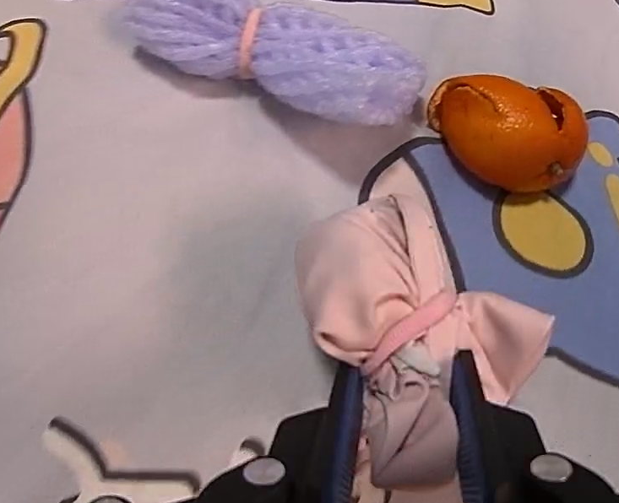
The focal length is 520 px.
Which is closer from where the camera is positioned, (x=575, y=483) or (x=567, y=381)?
(x=575, y=483)

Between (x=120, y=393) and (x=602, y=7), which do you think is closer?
(x=120, y=393)

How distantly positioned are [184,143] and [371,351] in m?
0.125

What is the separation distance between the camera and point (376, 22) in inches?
9.34

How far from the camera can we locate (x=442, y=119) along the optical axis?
20.2 cm

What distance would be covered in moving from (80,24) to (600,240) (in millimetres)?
264

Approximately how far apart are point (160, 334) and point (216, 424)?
0.114 ft

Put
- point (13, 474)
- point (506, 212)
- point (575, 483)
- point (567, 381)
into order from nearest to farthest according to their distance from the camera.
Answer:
point (575, 483)
point (13, 474)
point (567, 381)
point (506, 212)

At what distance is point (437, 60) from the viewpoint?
231 millimetres

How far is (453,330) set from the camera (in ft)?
0.360

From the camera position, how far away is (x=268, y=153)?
0.200 metres

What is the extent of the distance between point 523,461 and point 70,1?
272 mm

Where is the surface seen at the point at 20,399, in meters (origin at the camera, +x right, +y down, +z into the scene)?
(-0.100, 0.049, 0.152)

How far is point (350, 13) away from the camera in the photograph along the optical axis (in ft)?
0.780

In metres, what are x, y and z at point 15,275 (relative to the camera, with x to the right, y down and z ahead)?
(-0.109, 0.009, 0.169)

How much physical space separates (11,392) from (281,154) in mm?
134

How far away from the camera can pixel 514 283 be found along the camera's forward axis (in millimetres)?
189

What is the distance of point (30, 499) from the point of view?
13.9cm

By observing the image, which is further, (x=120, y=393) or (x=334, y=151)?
(x=334, y=151)

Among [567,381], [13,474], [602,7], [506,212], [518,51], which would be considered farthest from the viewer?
[602,7]

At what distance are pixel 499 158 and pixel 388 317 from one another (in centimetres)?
11.1

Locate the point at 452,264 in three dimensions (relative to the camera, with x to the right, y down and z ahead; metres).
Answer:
(0.054, 0.005, 0.190)

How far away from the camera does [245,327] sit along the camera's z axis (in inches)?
6.77
